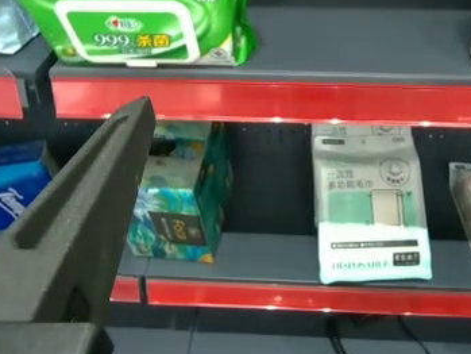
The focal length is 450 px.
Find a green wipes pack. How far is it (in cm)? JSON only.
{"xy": [132, 0], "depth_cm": 36.3}
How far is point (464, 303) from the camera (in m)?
0.689
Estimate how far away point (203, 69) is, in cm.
42.1
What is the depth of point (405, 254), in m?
0.681
